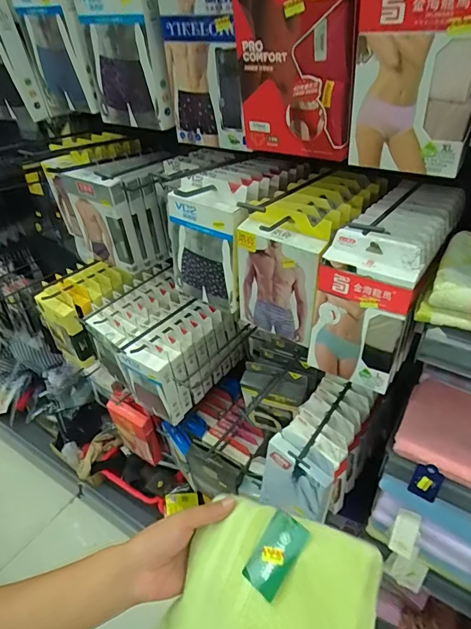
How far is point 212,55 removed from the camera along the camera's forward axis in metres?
0.52

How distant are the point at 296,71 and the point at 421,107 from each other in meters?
0.13

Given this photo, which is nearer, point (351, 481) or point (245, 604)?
point (245, 604)

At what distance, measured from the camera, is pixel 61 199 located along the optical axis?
0.92 metres

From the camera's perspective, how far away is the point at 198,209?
25.24 inches

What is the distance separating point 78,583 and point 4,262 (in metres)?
1.31

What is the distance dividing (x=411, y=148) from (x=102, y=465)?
1.41 meters

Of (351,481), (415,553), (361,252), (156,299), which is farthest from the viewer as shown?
(156,299)

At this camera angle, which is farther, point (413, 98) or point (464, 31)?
point (413, 98)

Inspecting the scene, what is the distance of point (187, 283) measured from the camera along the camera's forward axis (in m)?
0.75

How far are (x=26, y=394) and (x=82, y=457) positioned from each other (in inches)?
16.65

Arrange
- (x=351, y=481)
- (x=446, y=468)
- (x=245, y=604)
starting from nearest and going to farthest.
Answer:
(x=245, y=604), (x=446, y=468), (x=351, y=481)

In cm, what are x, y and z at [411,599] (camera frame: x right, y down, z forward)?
(35.7, 57.6, 83.3)

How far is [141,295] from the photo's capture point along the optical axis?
3.450 feet

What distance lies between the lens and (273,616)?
1.196ft

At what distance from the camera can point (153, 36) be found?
0.55 m

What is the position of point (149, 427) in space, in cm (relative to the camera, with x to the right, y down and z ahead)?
(-23.1, 30.2, 110.1)

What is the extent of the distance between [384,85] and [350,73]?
0.136ft

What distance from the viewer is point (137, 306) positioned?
3.344 feet

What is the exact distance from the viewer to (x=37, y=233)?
135.3cm

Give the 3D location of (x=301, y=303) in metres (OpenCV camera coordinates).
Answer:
(0.098, -0.016, 0.611)

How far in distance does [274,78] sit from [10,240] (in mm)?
1191

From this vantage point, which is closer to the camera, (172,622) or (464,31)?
(464,31)
